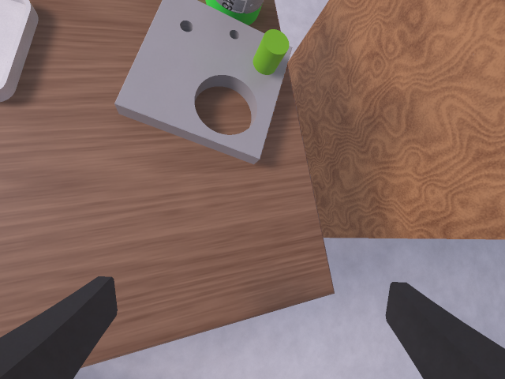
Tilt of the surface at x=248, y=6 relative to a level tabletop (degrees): 90°
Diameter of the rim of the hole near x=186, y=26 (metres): 0.010 meters
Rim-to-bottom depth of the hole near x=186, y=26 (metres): 0.010 meters
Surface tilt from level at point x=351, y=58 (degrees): 90°
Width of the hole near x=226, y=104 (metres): 0.048 meters
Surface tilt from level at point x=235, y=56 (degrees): 0°
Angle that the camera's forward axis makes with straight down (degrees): 19°
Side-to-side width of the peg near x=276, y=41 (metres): 0.020 meters
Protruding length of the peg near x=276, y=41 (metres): 0.026 meters
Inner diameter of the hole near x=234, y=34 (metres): 0.008 meters
